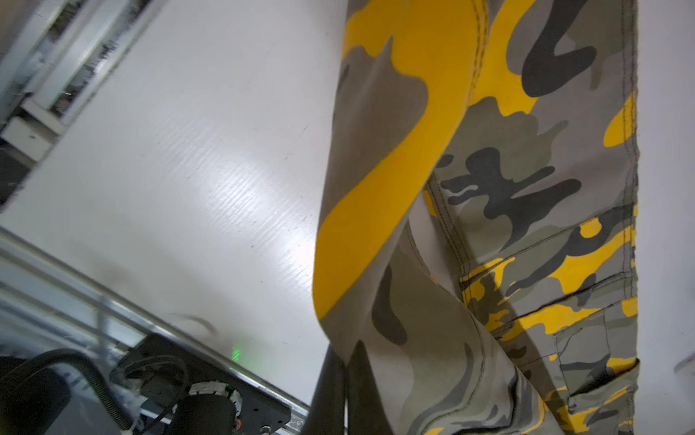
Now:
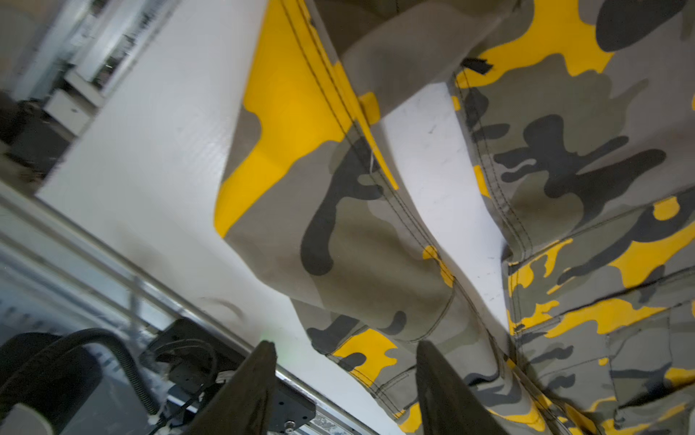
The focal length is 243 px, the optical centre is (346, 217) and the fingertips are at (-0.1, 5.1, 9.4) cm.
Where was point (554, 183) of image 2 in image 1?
[492, 206]
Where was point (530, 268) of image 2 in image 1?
[481, 284]
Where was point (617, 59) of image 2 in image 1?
[541, 103]
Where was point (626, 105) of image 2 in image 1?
[551, 141]
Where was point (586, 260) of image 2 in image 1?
[529, 274]
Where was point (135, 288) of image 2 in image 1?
[103, 307]
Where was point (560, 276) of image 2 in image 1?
[508, 289]
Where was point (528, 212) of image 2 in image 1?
[467, 231]
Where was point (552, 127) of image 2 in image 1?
[490, 158]
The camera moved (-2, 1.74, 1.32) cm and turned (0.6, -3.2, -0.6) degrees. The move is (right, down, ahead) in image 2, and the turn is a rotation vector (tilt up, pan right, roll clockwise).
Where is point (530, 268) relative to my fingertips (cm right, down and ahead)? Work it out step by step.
In image 1: (481, 284)
Lens distortion: small
Without the rotation = (481, 284) rotated by (-0.6, 3.2, 0.6) degrees = (499, 291)
Parallax in x = 499 - 530 = -31 px
Pixels from centre = 499 - 346 = 153 px
Depth = (focal length * move right - pixels from centre * move ahead) / parallax = (243 * (-2) - 153 * 1.32) / (-31) = (-486 - 201.96) / (-31) = -687.96 / (-31) = 22.2 cm
Right of the camera: about 16.9 cm
Down from the camera: about 4.4 cm
Offset = (right, down, depth) - fingertips = (16.9, 4.4, 22.2) - (-0.1, 5.1, 9.4) = (17.0, -0.7, 12.8) cm
If I closed now, would that point be between the fingertips? no
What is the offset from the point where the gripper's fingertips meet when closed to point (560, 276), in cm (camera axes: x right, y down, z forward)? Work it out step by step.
In image 1: (508, 289)
Lens distortion: small
Without the rotation = (508, 289) rotated by (-0.6, 3.2, 0.6) degrees = (528, 297)
Parallax in x = 528 - 560 = -32 px
Pixels from centre = 528 - 346 = 182 px
Depth = (focal length * move right - pixels from centre * move ahead) / parallax = (243 * (-2) - 182 * 1.32) / (-32) = (-486 - 240.24) / (-32) = -726.24 / (-32) = 22.7 cm
Right of the camera: about 20.1 cm
Down from the camera: about 5.2 cm
Offset = (right, down, depth) - fingertips = (20.1, 5.2, 22.7) - (-0.1, 5.1, 9.4) = (20.2, 0.1, 13.3) cm
If I closed now, would that point be between the fingertips? no
